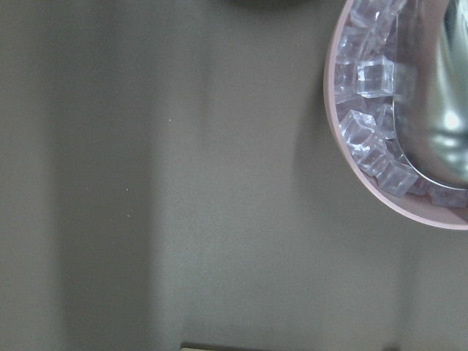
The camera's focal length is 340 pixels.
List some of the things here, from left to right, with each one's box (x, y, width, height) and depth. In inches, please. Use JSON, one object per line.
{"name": "pink bowl", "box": [324, 0, 144, 230], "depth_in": 9.3}
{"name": "clear plastic ice cube", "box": [334, 60, 23, 43], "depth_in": 9.2}
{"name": "clear plastic ice cube", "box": [337, 26, 32, 34], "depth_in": 9.1}
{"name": "clear plastic ice cube", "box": [340, 110, 36, 36], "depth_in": 9.2}
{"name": "clear plastic ice cube", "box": [355, 143, 38, 33], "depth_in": 9.4}
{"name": "clear plastic ice cube", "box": [357, 56, 37, 42], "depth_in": 9.2}
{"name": "clear plastic ice cube", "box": [372, 12, 24, 33], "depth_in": 9.2}
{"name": "clear plastic ice cube", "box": [374, 104, 22, 36], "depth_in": 9.3}
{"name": "clear plastic ice cube", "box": [377, 160, 41, 37], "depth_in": 9.4}
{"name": "clear plastic ice cube", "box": [385, 140, 24, 25], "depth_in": 9.3}
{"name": "clear plastic ice cube", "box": [408, 176, 22, 20], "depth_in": 9.9}
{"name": "clear plastic ice cube", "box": [428, 184, 40, 24], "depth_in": 9.8}

